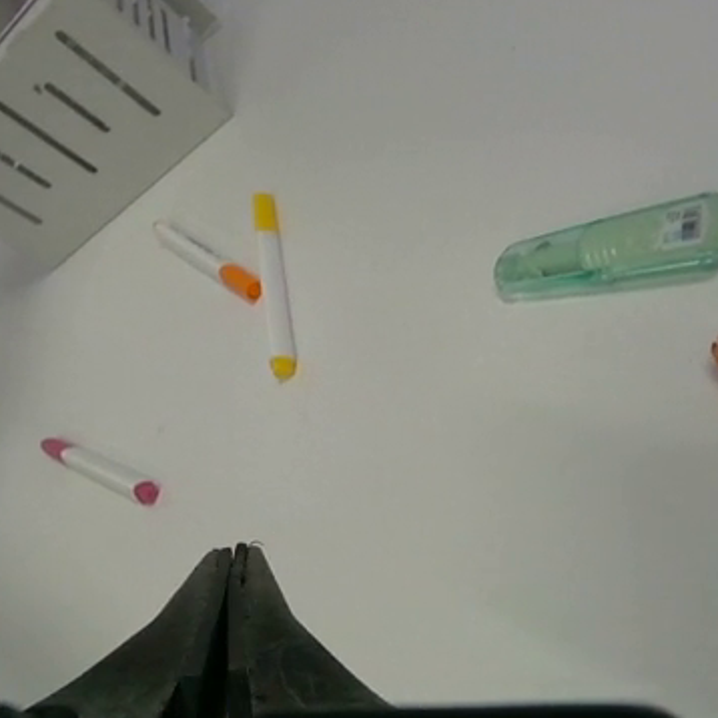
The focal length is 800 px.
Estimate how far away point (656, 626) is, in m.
0.247
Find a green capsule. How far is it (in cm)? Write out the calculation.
Position in the image: (614, 245)
Endpoints: (606, 218), (623, 290)
Apparent size = sqrt((623 - 606)^2 + (290 - 218)^2) = 74 px
Actual size: about 2.7 cm
Depth = focal length * actual size / apparent size = 800 * 2.7 / 74 = 29.2 cm
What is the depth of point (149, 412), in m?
0.462
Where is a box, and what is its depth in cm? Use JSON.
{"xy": [61, 99], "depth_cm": 48.4}
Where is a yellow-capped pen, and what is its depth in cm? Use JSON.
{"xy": [273, 283], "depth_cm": 41.4}
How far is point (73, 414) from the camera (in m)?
0.519
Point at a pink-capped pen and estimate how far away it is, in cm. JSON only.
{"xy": [101, 470], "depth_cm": 46.5}
